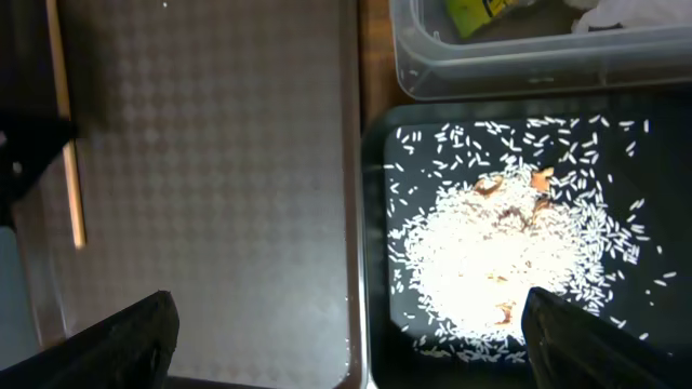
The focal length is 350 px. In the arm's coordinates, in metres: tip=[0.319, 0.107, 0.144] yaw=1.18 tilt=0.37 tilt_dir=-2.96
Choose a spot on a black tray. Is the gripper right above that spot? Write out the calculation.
Black tray: at (654, 173)
Where the gripper would land: (389, 217)
Offset right in the picture ≈ 0.156 m
Offset up in the picture ≈ 0.034 m
Picture right, in the arm's axes = (cos(yaw), sin(yaw)) = (cos(1.18), sin(1.18)) = (0.381, 0.925)
Picture up, in the arm's axes = (-sin(yaw), cos(yaw)) = (-0.925, 0.381)
Move = offset right × picture right + offset up × picture up = 0.156 × (0.381, 0.925) + 0.034 × (-0.925, 0.381) = (0.028, 0.157) m
Goal = tip + move = (0.319, 0.107) + (0.028, 0.157) = (0.347, 0.264) m
Distance to move = √(0.028² + 0.157²) = 0.159 m
Lined up (within 0.02 m)? 0.159 ≥ 0.02, so no
